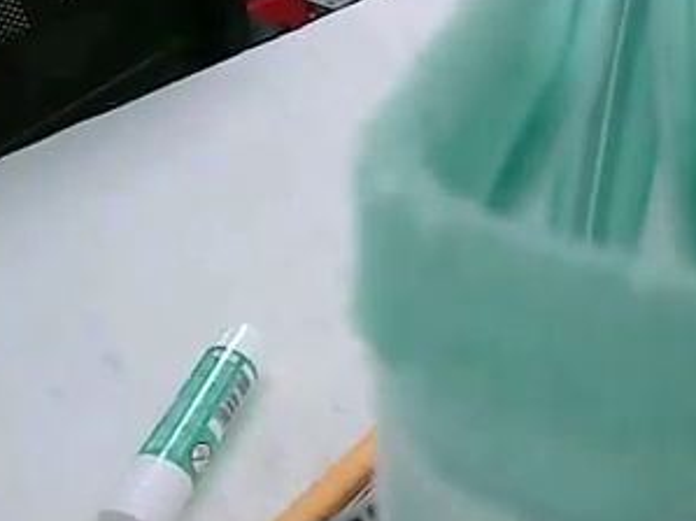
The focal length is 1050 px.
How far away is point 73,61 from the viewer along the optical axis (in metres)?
0.677

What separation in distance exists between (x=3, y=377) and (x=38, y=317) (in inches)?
1.26

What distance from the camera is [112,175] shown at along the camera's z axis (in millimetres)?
483

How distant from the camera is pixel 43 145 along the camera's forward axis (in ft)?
1.686

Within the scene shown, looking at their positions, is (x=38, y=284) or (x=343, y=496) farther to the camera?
(x=38, y=284)

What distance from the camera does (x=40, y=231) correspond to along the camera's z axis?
45.7cm

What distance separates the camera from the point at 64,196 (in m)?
0.476

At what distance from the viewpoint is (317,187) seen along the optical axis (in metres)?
0.450

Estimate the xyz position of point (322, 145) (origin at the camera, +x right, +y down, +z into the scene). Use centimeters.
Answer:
(-1.1, -5.1, 47.6)

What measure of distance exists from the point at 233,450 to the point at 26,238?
0.164m

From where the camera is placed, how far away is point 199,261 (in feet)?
1.388

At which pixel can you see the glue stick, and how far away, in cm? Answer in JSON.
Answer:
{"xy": [189, 431], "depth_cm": 33.0}

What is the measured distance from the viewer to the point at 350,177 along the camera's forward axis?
0.452 meters

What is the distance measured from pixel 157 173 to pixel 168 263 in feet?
0.222

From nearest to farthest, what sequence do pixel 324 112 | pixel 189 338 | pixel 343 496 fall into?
pixel 343 496, pixel 189 338, pixel 324 112

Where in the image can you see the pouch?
(606, 447)

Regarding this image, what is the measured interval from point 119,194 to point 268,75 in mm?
107

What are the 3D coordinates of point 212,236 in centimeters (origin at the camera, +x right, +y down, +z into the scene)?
(-5.4, -1.0, 43.5)
